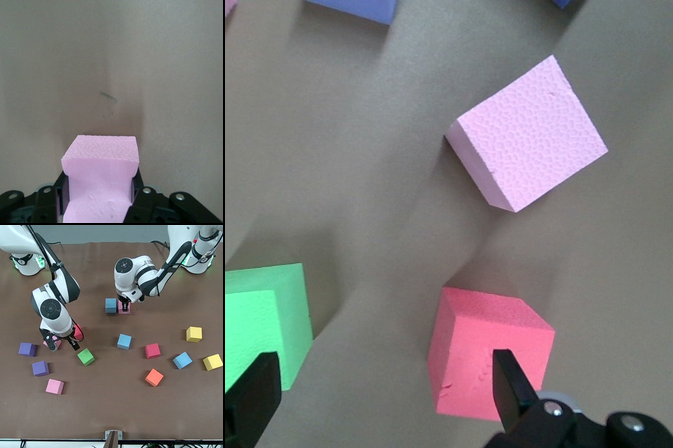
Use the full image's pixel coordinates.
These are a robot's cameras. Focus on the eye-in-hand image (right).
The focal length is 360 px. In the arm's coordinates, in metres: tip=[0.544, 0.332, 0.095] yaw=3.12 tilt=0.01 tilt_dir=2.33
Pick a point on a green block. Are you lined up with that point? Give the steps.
Green block: at (241, 327)
Where the gripper would land: (393, 290)
Error right in the image ≈ -0.082 m
Error up in the image ≈ 0.000 m
Image right, in the arm's axes = (cos(yaw), sin(yaw)) = (cos(3.12), sin(3.12)) = (-1.000, 0.022)
Image up, in the arm's axes = (-sin(yaw), cos(yaw)) = (-0.022, -1.000)
Move = error right · image right + error up · image up = -0.082 · (-1.000, 0.022) + 0.000 · (-0.022, -1.000) = (0.082, -0.002) m
New position = tip + move = (0.544, 0.332) + (0.082, -0.002) = (0.626, 0.330) m
Length of the move = √(0.082² + (-0.002)²) = 0.082 m
Lined up (within 0.02 m)? 0.082 ≥ 0.02, so no
